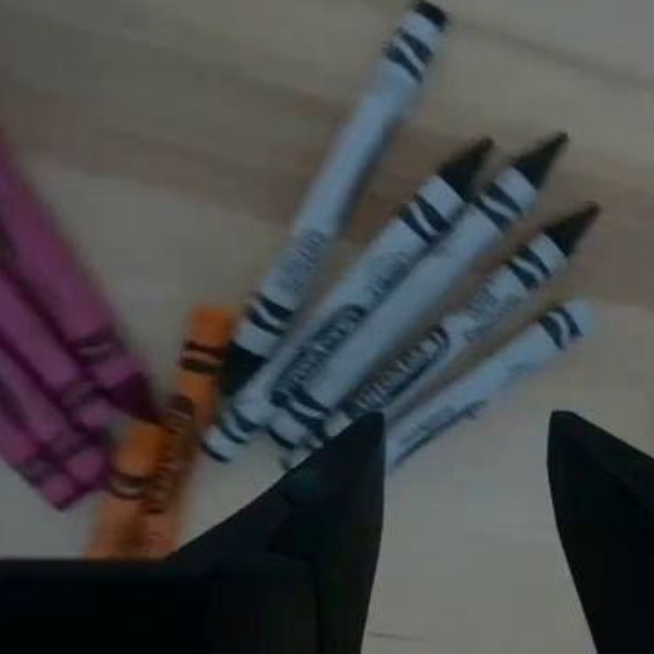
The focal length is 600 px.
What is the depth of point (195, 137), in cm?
12.6
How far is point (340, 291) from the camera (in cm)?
12.9
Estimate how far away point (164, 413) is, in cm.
13.4
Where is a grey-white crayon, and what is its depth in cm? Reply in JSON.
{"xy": [396, 82], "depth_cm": 12.2}
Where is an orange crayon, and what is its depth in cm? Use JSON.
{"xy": [186, 418], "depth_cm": 13.1}
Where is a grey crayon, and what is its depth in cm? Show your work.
Location: (424, 218)
Endpoints: (210, 454), (490, 148)
Span in the image = √((490 - 210)² + (454 - 148)²) = 415 px
Physical span ≈ 9.2 cm
Depth = focal length · physical span / span in the image = 600 · 9.2 / 415 = 13.3 cm
